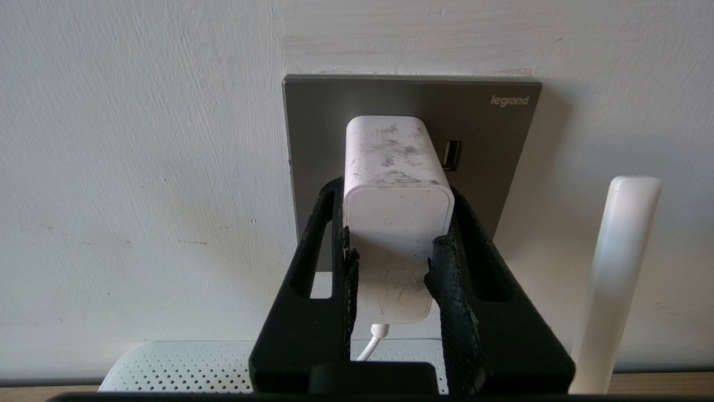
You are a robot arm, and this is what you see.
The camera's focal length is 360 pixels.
* **the white adapter at (397, 168) actual length:** 7 cm.
* **more remote of the white adapter at (397, 168) and the white router at (178, 363):** The white router.
* **width across the white adapter at (397, 168):** 3 cm.
* **distance from camera to the dark grey wall socket at (491, 140):** 14 cm.
